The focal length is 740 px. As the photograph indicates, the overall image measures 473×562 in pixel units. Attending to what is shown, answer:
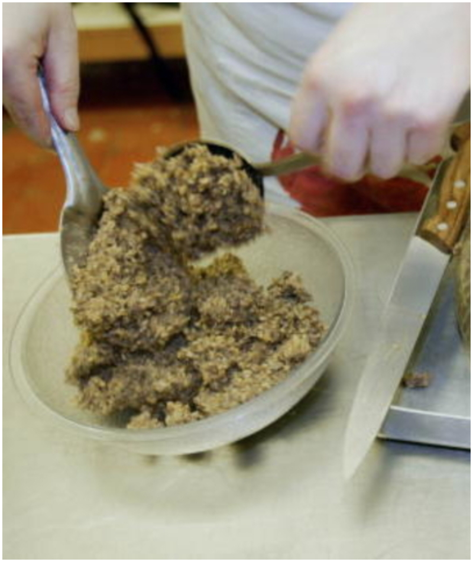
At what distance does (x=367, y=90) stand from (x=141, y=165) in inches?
8.5

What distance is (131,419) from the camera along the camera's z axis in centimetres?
63

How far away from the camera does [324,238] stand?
690 millimetres

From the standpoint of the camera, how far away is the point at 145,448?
0.59 metres

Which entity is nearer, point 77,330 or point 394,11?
point 394,11

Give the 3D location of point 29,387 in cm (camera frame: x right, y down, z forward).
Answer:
(-17, 9, 63)

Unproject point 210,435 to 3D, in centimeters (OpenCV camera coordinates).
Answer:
(-2, 12, 58)

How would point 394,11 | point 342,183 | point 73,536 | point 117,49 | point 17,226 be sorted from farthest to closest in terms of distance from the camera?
point 117,49
point 17,226
point 342,183
point 73,536
point 394,11

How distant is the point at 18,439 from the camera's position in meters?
0.70

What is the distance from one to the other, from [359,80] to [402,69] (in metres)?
0.03

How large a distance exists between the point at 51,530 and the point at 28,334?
172mm

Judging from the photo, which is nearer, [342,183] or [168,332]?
[168,332]

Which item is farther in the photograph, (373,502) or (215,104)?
(215,104)

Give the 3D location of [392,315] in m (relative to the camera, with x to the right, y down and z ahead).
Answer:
(0.14, 0.03, 0.65)

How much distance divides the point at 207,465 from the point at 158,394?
0.08m

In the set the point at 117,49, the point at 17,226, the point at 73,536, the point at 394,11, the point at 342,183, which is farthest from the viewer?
the point at 117,49

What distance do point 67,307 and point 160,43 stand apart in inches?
63.3

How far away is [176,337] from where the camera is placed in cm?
65

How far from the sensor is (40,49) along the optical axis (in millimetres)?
680

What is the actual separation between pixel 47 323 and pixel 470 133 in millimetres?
447

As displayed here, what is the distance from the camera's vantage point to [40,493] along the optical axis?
0.65m

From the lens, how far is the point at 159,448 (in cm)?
59

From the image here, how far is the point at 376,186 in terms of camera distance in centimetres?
91
